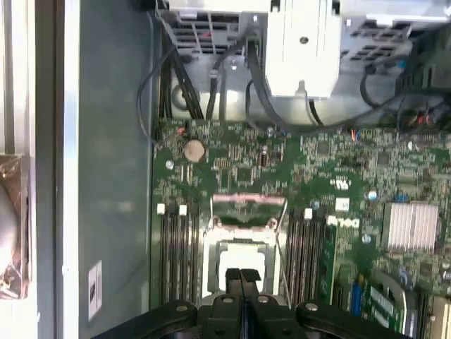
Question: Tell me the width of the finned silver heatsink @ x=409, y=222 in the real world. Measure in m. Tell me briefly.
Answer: The estimated width of the finned silver heatsink @ x=409, y=222 is 0.048 m.

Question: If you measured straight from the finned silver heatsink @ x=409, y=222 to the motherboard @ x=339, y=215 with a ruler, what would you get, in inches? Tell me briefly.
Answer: The estimated distance from the motherboard @ x=339, y=215 to the finned silver heatsink @ x=409, y=222 is 2.6 in.

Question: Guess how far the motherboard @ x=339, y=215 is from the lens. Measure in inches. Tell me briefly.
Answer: The motherboard @ x=339, y=215 lies at roughly 10.9 in from the camera.

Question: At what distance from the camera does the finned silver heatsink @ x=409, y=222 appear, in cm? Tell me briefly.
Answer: The range from the camera to the finned silver heatsink @ x=409, y=222 is 26.5 cm.

